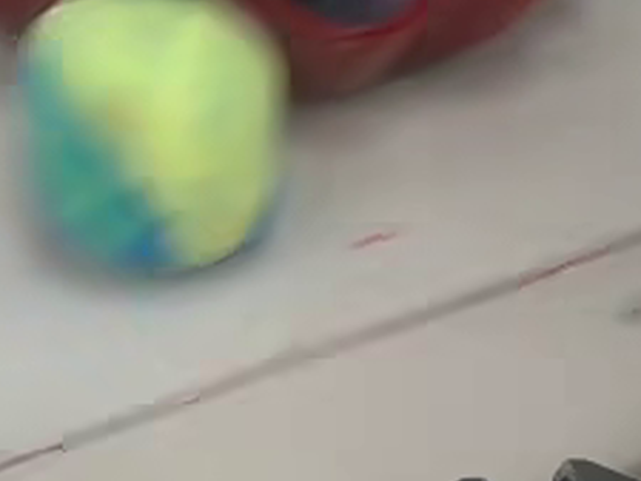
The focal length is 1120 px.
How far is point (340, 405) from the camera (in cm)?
25.8
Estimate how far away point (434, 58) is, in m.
0.349
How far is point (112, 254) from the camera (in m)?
0.275
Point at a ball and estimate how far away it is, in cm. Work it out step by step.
Position in the image: (152, 83)
Endpoints: (29, 128), (280, 128)
Apparent span = 280 - 29 = 251 px
Actual span ≈ 5.8 cm
Distance from the camera = focal length * actual span / apparent span = 1120 * 5.8 / 251 = 25.9 cm
